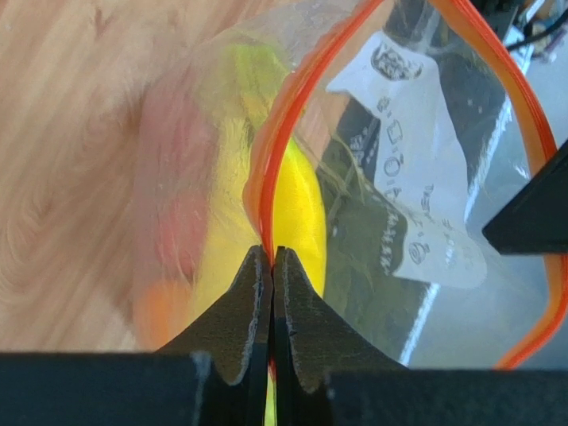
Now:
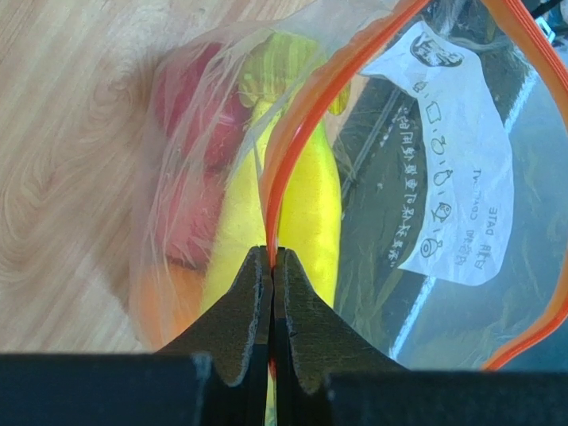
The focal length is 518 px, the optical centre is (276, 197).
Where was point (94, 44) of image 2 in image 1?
[85, 80]
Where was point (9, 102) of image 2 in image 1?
[9, 137]
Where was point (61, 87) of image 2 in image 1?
[56, 121]
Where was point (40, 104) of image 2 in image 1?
[38, 137]
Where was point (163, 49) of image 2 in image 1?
[149, 82]
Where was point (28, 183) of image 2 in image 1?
[28, 209]
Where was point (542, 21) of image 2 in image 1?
[519, 35]
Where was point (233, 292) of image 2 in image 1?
on the gripper
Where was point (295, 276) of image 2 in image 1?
on the gripper
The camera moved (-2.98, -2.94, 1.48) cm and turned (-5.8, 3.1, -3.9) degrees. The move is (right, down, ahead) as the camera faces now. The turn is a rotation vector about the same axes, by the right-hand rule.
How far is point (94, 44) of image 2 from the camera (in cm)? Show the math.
In image 1: (85, 80)
Lens distortion: small
Corrected for the turn = (85, 80) rotated by (5.8, -3.1, 3.9) degrees = (57, 6)
Shift in y = 6 − 44 = -38 px
Pixels from centre = 6 − 197 = -191 px
Depth = (focal length × move down − pixels from centre × move ahead) ÷ shift = (518 × (-2.94) − (-191) × 1.48) ÷ (-38) = (-1522.92 − (-282.68)) ÷ (-38) = -1240.24 ÷ (-38) = 32.6 cm
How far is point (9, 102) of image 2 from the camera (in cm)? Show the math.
In image 1: (9, 137)
Lens distortion: small
Corrected for the turn = (9, 137) rotated by (5.8, -3.1, 3.9) degrees = (-26, 60)
Shift in y = 60 − 102 = -42 px
Pixels from centre = 60 − 197 = -137 px
Depth = (focal length × move down − pixels from centre × move ahead) ÷ shift = (518 × (-2.94) − (-137) × 1.48) ÷ (-42) = (-1522.92 − (-202.76)) ÷ (-42) = -1320.16 ÷ (-42) = 31.4 cm
